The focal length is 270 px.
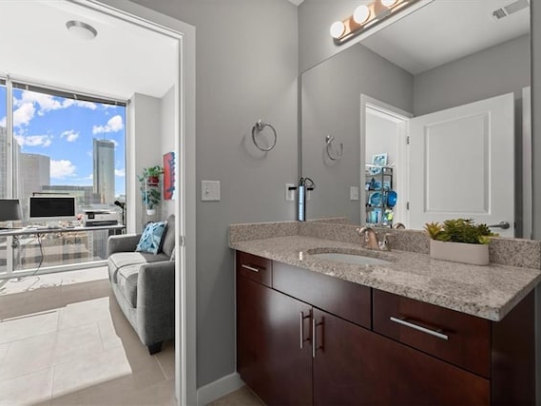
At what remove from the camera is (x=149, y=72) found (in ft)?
11.5

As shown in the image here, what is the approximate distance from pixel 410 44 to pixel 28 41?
3598 millimetres

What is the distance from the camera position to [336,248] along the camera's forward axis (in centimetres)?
155

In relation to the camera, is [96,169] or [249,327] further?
[96,169]

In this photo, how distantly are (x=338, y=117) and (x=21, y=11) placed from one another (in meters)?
2.87

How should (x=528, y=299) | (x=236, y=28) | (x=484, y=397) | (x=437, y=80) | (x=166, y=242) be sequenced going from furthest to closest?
1. (x=166, y=242)
2. (x=236, y=28)
3. (x=437, y=80)
4. (x=528, y=299)
5. (x=484, y=397)

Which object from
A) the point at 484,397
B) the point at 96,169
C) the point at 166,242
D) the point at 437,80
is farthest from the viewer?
the point at 96,169

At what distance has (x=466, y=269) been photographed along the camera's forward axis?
40.3 inches

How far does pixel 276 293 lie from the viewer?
4.43 ft

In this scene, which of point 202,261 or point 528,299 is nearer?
point 528,299

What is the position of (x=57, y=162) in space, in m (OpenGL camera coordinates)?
(-3.26, 0.62, -3.98)

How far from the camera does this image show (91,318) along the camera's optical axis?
2524mm

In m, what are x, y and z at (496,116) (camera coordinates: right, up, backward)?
(0.93, 0.36, -1.15)

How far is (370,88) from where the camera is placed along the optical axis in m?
1.62

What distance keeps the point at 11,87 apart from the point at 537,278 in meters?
5.56

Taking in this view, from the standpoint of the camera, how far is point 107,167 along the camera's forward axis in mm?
4386

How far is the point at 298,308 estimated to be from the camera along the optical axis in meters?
1.24

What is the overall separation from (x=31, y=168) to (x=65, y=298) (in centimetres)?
212

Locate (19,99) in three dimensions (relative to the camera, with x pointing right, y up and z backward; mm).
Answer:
(-3577, 1473, -3684)

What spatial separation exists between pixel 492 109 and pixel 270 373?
5.24 feet

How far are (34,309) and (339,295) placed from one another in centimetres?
323

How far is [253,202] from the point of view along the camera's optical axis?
1.76m

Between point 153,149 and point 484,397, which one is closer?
point 484,397
